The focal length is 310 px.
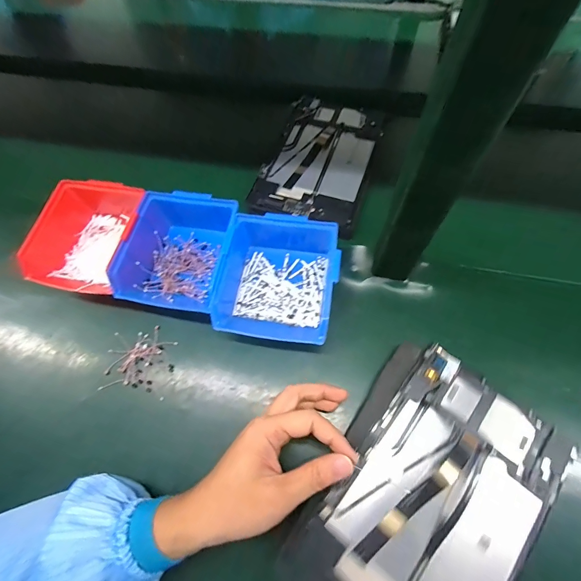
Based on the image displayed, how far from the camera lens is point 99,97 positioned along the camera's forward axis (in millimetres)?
970

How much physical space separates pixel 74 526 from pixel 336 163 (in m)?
0.488

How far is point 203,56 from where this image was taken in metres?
1.139

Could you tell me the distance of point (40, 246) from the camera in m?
0.378

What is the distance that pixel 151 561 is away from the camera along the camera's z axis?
0.757ft

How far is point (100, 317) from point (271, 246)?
23.6cm

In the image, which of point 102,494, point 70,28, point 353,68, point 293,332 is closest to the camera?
point 102,494

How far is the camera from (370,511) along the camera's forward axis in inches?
10.67

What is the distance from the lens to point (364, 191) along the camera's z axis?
0.433 metres

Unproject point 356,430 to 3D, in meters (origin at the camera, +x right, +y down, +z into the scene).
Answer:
(0.064, 0.137, 0.303)

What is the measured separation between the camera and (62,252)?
0.414m

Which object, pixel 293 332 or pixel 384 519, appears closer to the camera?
pixel 384 519

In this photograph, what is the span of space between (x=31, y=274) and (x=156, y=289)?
14.8cm

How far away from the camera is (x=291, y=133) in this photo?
49.1 centimetres

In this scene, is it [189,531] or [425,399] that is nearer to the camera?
[189,531]

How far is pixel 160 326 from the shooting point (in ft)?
1.245

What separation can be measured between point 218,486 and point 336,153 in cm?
44.2

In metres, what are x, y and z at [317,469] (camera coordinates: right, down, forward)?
(0.021, 0.139, 0.241)

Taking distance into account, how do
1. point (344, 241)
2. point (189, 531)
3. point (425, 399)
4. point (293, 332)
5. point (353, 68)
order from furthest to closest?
1. point (353, 68)
2. point (344, 241)
3. point (293, 332)
4. point (425, 399)
5. point (189, 531)

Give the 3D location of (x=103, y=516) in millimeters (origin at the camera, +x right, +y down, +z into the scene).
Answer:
(-143, 172, 237)

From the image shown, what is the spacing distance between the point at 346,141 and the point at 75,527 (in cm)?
53.1

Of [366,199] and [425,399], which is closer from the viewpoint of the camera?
[425,399]

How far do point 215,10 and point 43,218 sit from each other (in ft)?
3.664
